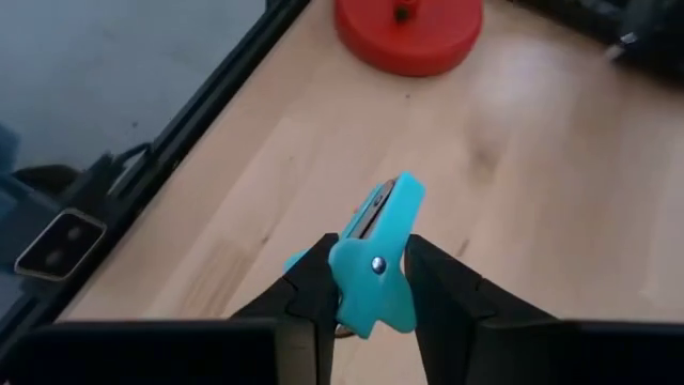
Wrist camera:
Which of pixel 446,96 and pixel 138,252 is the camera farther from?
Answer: That would be pixel 446,96.
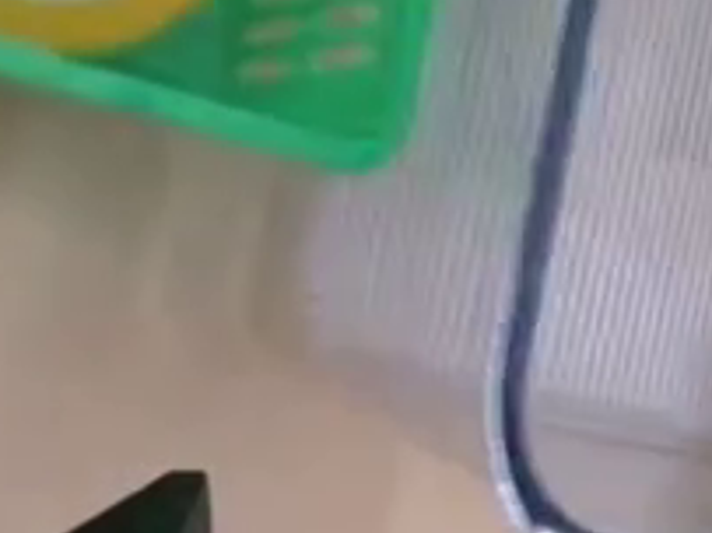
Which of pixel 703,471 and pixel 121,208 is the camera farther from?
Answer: That would be pixel 703,471.
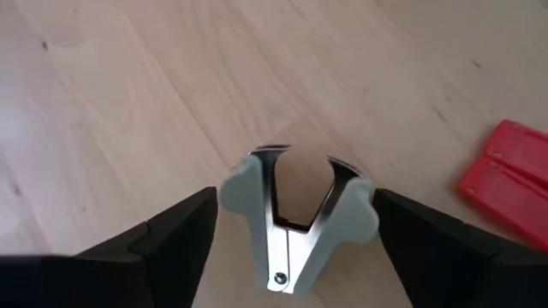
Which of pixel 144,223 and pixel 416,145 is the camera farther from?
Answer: That would be pixel 416,145.
